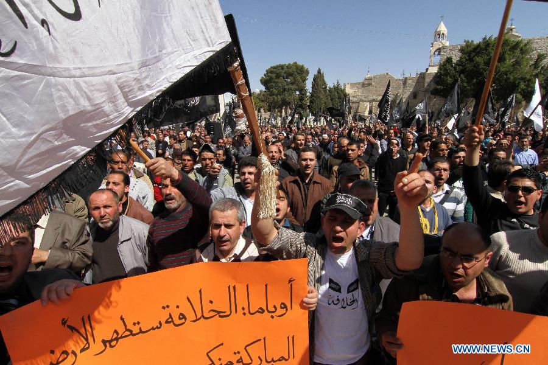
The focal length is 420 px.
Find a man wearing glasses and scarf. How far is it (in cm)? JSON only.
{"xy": [446, 281], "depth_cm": 150.3}
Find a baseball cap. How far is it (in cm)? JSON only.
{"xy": [346, 205], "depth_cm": 153.9}
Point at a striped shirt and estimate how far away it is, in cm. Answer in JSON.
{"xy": [316, 253], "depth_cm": 160.6}
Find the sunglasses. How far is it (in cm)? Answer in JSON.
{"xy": [521, 188], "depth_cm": 204.3}
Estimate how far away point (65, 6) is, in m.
0.94
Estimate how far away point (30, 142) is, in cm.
92.0
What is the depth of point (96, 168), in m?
1.10
